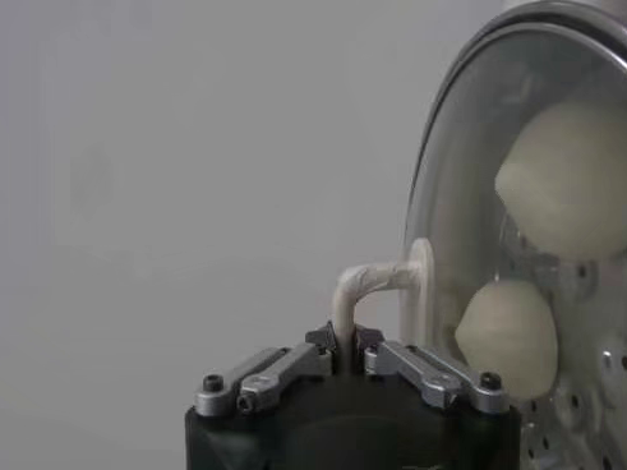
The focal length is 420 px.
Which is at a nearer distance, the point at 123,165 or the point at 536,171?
the point at 536,171

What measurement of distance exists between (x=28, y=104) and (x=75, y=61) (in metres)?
0.079

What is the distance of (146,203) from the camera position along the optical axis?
543 millimetres

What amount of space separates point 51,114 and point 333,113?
14.18 inches

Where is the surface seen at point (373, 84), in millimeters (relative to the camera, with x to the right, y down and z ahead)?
(81, -202, 566)

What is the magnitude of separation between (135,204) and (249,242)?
0.153 m

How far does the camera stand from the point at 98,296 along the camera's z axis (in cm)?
53.9

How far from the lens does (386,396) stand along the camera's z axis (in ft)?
0.524

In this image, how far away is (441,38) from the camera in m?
0.564

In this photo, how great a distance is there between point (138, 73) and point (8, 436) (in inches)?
19.28

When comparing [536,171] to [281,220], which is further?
[281,220]

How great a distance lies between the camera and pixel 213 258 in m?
0.553

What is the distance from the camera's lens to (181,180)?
0.549 metres

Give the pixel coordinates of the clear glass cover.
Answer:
[469,153]

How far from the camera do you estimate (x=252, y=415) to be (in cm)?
15.0

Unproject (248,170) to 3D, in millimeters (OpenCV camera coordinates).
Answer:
(-86, -85, 558)

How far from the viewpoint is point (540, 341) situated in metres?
0.265
